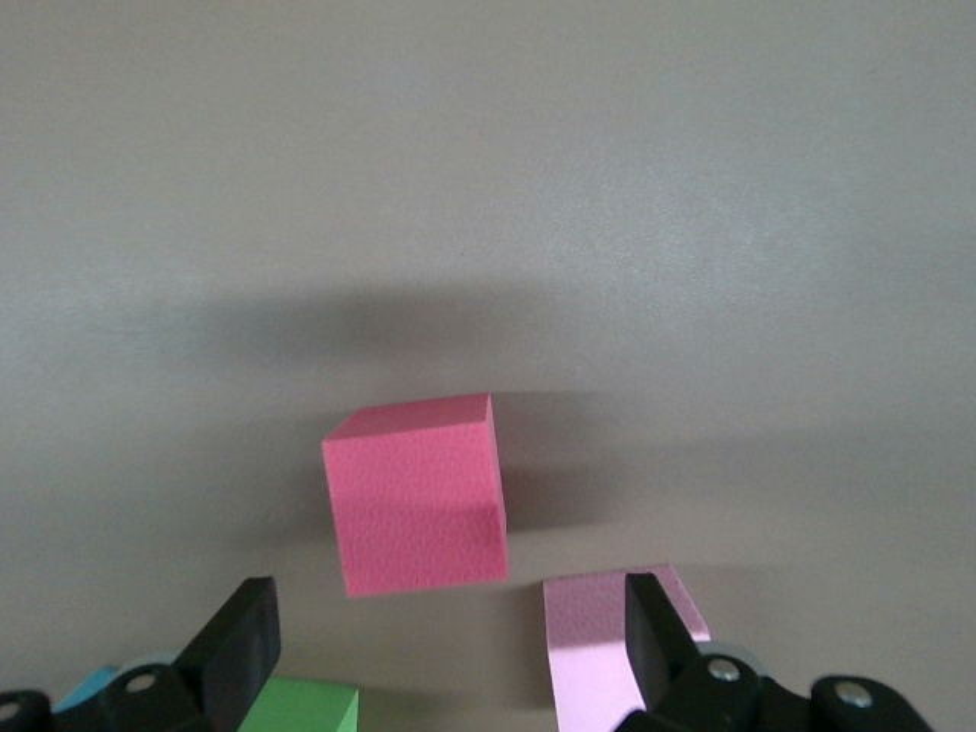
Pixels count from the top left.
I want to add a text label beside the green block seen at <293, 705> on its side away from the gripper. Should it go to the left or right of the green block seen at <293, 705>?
left
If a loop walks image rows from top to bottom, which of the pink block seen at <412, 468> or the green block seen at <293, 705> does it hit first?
the pink block
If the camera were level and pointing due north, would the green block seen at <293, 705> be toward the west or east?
west
